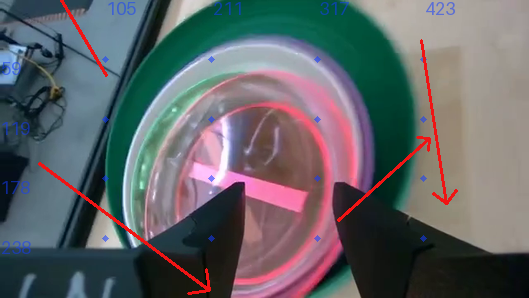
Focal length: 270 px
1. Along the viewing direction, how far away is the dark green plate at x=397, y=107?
roughly 170 millimetres
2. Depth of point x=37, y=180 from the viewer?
roughly 1775 millimetres
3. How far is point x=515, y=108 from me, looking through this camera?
roughly 188 millimetres
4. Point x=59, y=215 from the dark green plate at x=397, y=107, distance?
roughly 1976 millimetres
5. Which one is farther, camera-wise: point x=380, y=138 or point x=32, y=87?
point x=32, y=87
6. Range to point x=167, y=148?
roughly 217 millimetres
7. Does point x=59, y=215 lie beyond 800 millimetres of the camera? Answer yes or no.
yes
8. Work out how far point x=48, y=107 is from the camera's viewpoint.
roughly 2000 millimetres
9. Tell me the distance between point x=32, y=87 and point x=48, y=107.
roughly 276 millimetres
